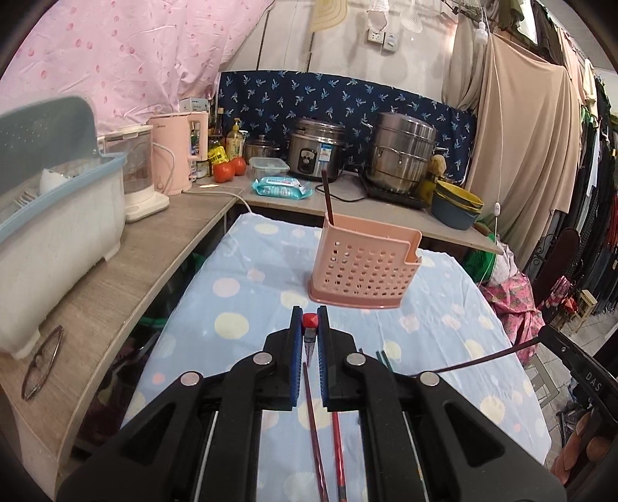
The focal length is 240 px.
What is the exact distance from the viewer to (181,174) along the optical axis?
23.88 inches

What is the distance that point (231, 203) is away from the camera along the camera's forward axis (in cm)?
63.6

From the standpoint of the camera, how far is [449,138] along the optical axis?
1032 millimetres

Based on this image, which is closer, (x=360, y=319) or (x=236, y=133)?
(x=360, y=319)

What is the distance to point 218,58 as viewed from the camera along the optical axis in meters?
0.807

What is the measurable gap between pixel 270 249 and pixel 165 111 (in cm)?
74.3

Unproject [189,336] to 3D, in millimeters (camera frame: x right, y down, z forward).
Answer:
(-177, 126, 301)

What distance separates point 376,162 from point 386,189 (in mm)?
121

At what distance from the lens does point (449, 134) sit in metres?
1.024

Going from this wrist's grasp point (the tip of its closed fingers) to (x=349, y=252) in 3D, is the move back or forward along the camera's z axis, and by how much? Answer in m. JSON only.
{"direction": "forward", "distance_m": 0.236}

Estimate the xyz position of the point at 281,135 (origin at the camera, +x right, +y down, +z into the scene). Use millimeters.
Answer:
(-152, -626, 1179)

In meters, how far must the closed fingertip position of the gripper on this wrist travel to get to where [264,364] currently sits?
0.060

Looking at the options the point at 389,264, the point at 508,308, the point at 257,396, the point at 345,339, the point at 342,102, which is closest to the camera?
the point at 257,396

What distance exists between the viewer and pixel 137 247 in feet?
1.242

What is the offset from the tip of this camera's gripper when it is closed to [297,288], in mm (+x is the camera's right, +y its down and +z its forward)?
(-22, 36, 305)

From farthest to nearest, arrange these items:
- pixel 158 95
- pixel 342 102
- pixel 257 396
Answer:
pixel 342 102 > pixel 158 95 > pixel 257 396

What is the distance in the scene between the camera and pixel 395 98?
3.269 ft

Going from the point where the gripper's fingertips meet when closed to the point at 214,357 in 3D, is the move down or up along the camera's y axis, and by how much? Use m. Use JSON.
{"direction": "down", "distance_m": 0.112}

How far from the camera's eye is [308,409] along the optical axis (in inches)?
9.79

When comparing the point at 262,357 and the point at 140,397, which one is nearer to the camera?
the point at 262,357

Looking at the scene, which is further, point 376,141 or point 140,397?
point 376,141

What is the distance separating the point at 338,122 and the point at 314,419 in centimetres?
124.0

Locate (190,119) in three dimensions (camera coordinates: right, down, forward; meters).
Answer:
(-0.342, -0.376, 0.544)

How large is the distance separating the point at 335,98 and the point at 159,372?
127.3 centimetres

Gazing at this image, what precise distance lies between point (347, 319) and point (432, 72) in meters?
1.472

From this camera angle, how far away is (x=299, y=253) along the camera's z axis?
0.537 metres

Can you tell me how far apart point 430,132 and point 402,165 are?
0.636ft
